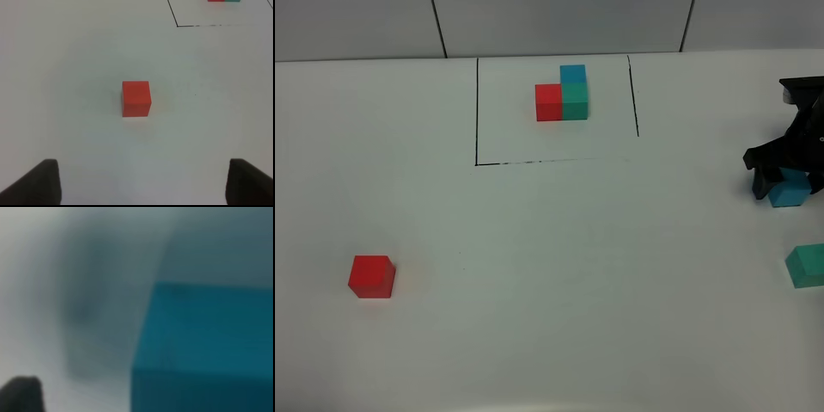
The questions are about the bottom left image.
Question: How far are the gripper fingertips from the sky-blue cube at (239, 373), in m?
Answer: Estimated at 0.028 metres.

